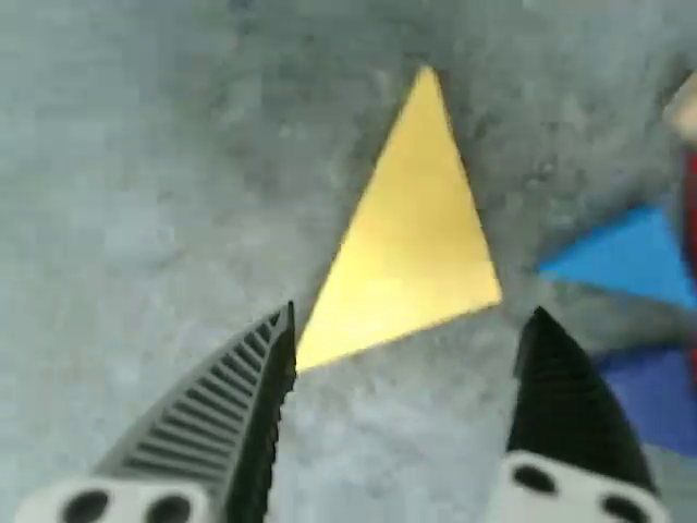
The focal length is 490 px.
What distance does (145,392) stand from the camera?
17.2 centimetres

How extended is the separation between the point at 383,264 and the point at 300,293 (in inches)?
1.11

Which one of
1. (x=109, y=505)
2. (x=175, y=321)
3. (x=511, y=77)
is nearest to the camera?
(x=109, y=505)

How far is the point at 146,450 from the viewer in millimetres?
83

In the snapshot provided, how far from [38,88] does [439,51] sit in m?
0.112

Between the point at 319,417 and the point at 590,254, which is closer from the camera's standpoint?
the point at 590,254

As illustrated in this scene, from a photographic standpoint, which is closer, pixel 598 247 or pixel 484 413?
pixel 598 247

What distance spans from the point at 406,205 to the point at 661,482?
0.135 m

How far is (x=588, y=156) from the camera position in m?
0.135

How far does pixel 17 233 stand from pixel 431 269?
0.129m

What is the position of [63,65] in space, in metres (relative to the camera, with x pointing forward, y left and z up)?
(0.136, 0.078, 0.055)

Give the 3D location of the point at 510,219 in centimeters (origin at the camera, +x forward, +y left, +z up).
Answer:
(14.2, -4.7, 1.3)

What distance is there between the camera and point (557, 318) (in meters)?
0.152

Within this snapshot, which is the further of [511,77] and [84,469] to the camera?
[84,469]

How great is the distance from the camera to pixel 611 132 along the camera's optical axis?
0.434ft

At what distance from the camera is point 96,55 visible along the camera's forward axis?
13.5cm

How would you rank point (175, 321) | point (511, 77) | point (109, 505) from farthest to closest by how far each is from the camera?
1. point (175, 321)
2. point (511, 77)
3. point (109, 505)

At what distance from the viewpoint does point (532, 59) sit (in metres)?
0.127

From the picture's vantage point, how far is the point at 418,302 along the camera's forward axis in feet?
0.499

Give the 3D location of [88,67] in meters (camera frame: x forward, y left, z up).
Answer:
(0.136, 0.071, 0.054)

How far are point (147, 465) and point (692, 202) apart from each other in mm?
149

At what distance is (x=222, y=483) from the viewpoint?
0.252 feet

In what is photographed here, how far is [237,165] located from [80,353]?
0.088 meters
